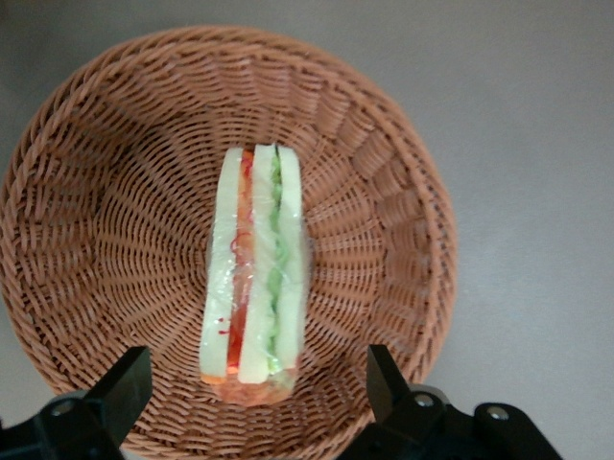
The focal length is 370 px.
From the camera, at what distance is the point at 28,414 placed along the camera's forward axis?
0.310m

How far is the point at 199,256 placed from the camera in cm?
27.8

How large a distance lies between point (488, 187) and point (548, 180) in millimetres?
43

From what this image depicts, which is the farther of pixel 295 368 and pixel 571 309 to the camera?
pixel 571 309

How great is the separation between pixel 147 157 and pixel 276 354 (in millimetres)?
160

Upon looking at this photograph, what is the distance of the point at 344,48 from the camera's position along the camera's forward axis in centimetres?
26.0

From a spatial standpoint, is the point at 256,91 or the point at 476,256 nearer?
the point at 256,91

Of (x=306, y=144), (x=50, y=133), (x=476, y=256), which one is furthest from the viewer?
(x=476, y=256)

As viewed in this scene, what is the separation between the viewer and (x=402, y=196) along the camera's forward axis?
0.784 feet

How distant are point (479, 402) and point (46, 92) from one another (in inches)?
16.02

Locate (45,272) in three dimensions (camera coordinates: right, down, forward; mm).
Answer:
(-177, 25, 247)

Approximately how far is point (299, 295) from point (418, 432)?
0.439 feet

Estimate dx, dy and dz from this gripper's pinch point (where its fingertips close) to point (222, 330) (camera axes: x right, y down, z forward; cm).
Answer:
(-3.7, 0.1, 4.6)

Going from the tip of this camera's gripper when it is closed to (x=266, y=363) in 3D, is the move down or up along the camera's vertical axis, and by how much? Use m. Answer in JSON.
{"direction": "down", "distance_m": 0.023}

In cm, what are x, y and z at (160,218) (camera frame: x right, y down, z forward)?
(-10.9, -1.2, 27.1)

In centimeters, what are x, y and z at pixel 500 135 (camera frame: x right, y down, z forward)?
(13.7, -7.1, 26.5)

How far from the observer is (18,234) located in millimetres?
230

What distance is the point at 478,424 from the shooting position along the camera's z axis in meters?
0.103

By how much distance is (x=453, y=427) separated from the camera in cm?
10.1

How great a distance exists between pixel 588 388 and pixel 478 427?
0.266m

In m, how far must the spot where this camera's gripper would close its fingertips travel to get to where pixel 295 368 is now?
0.070

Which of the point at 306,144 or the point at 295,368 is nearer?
the point at 295,368

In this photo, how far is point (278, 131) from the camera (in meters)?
0.255

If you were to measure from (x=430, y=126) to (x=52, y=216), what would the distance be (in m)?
0.264

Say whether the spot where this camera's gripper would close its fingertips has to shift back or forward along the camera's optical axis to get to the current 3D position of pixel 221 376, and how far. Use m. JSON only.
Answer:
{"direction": "forward", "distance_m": 0.049}

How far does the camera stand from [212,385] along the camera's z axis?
0.737ft

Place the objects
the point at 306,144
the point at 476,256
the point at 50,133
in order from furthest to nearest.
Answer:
the point at 476,256
the point at 306,144
the point at 50,133
